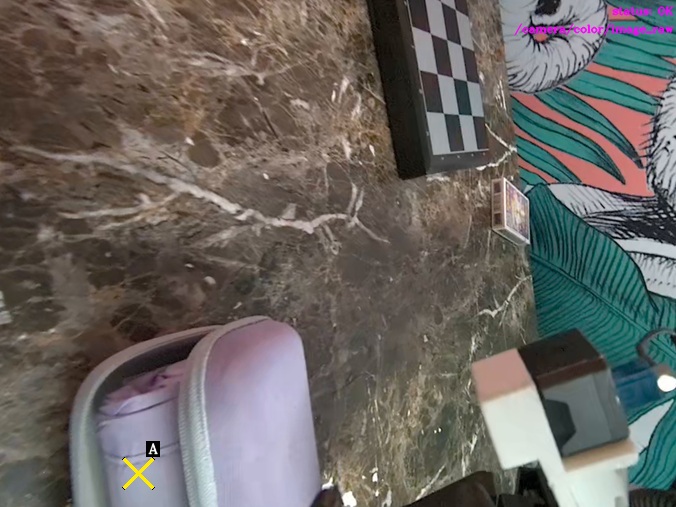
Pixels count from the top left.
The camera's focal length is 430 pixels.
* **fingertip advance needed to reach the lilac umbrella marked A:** 4.0 centimetres
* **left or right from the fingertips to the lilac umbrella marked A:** left
